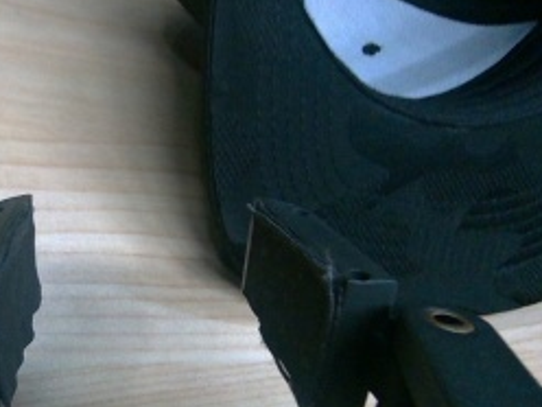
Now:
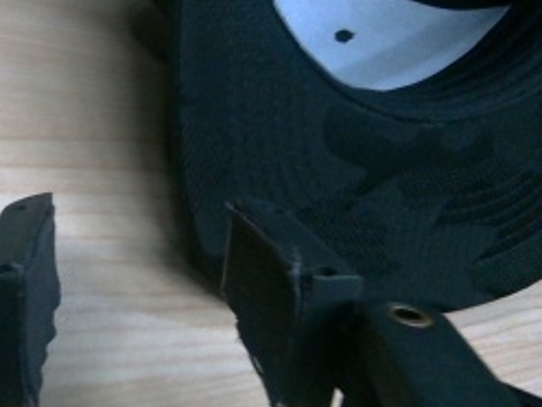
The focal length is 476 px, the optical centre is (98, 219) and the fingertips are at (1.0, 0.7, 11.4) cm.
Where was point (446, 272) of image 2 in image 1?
[470, 276]
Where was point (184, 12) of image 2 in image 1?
[218, 9]
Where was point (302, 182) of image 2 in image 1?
[326, 179]
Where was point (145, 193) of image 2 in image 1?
[174, 193]
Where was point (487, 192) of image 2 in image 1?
[513, 199]
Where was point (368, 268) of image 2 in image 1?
[391, 269]
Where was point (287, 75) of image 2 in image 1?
[314, 74]
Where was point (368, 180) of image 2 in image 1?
[391, 181]
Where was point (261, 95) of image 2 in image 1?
[288, 91]
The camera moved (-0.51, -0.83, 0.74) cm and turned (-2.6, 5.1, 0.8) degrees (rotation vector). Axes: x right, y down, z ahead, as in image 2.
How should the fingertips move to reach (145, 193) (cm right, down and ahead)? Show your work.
Same point in image 1: (174, 193)
Lens distortion: small
With the camera's turn undone = (174, 193) rotated by (2.6, -5.1, -0.8) degrees = (131, 171)
Shift in y = 171 - 193 = -22 px
Pixels from centre = 171 - 219 = -48 px
Depth = (focal length * move down - pixels from centre * move ahead) / shift = (476 * (-0.83) - (-48) * 0.74) / (-22) = (-395.08 - (-35.52)) / (-22) = -359.56 / (-22) = 16.3 cm
Right of the camera = (x - centre x) * depth / focal length = (145 - 98) * 16.3 / 476 = 1.6 cm
Down from the camera = (y - centre y) * depth / focal length = (193 - 219) * 16.3 / 476 = -0.9 cm
Offset = (right, down, depth) - fingertips = (1.6, -0.9, 16.3) - (1.0, 0.7, 11.4) = (0.6, -1.6, 4.9) cm
Between the fingers? no
